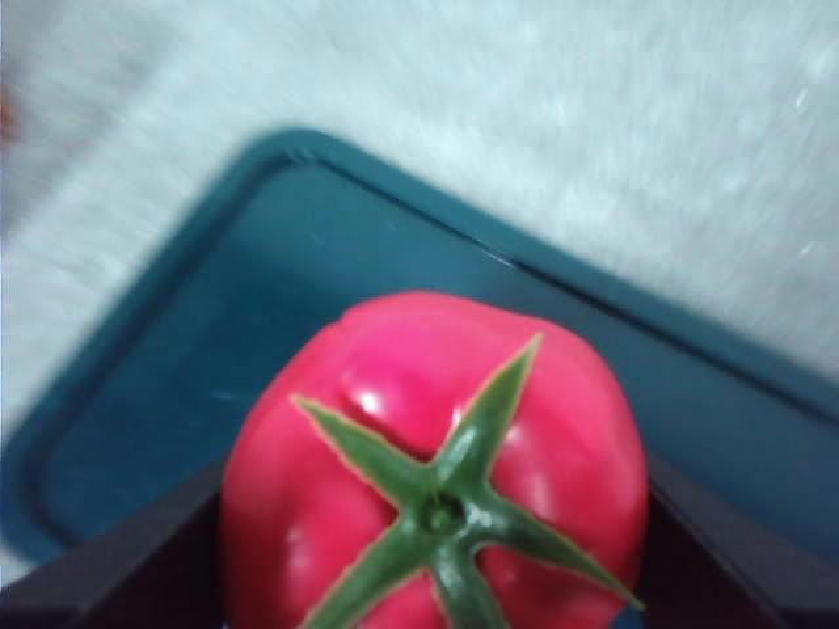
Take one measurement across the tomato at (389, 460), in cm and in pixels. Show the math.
Real size ~ 6.9 cm
Opposite edges: (230, 460), (643, 460)
Size in the image = 643 - 230 = 413 px
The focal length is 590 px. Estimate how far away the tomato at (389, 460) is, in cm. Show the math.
Distance = focal length * real size / size in the image = 590 * 6.9 / 413 = 9.9 cm
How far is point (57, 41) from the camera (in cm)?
23.3
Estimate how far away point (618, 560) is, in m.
0.091
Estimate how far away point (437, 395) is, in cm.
9.1
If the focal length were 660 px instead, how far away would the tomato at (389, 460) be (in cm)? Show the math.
Distance = focal length * real size / size in the image = 660 * 6.9 / 413 = 11.0 cm
